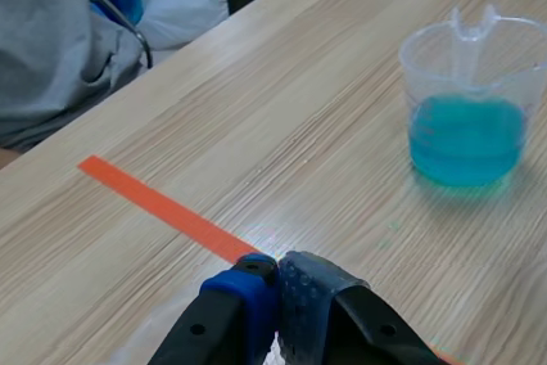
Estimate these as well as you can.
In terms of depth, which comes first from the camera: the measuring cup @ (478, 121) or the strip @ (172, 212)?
measuring cup

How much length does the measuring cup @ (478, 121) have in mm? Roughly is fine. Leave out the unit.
122

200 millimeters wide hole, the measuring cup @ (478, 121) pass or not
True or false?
true

